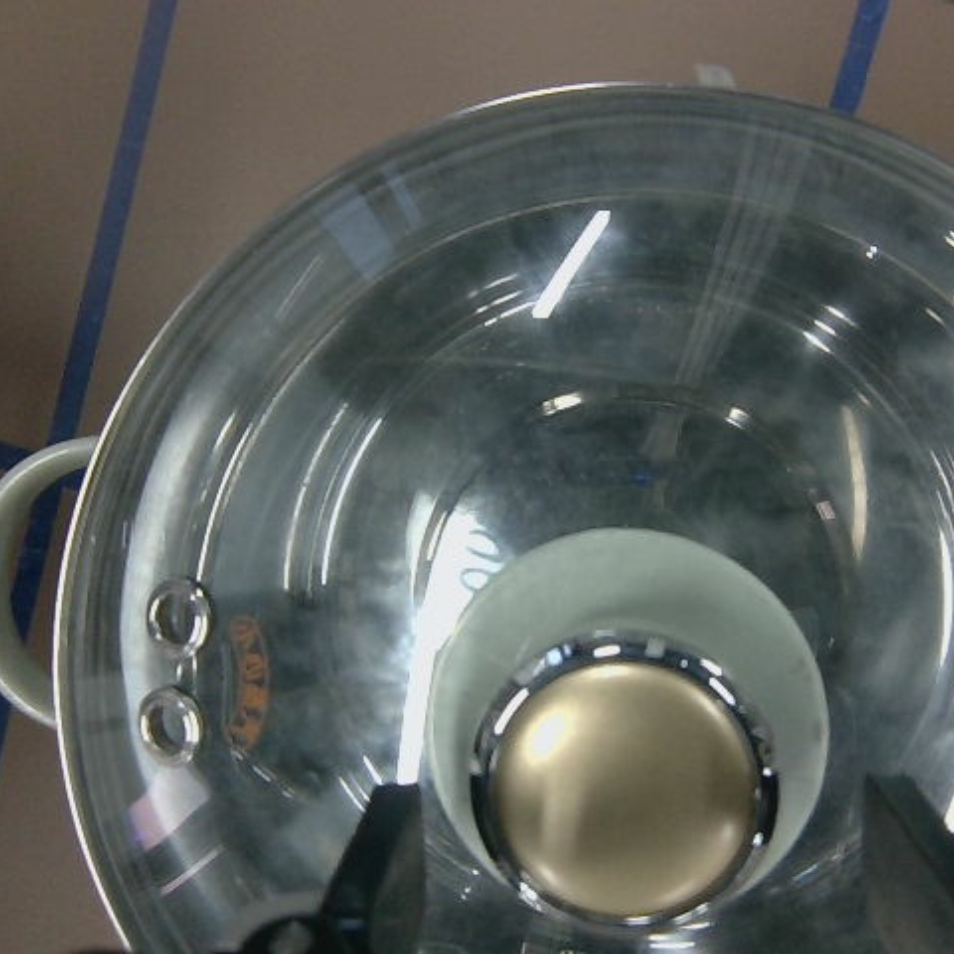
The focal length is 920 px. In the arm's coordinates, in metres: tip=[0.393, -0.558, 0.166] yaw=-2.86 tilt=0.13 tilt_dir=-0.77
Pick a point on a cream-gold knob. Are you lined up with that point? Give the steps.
Cream-gold knob: pixel (625, 770)
Where the gripper would land: (638, 816)
Gap right in the picture ≈ -0.003 m
Gap up in the picture ≈ 0.016 m
Picture right, in the arm's axes = (cos(yaw), sin(yaw)) = (cos(-2.86), sin(-2.86)) = (-0.961, -0.278)
Picture up, in the arm's axes = (-sin(yaw), cos(yaw)) = (0.278, -0.961)
Move = gap right × picture right + gap up × picture up = -0.003 × (-0.961, -0.278) + 0.016 × (0.278, -0.961) = (0.007, -0.015) m
Goal = tip + move = (0.393, -0.558) + (0.007, -0.015) = (0.400, -0.573) m
Distance to move = √(0.007² + (-0.015)²) = 0.017 m
Lined up (within 0.02 m)? 0.017 < 0.02, so yes
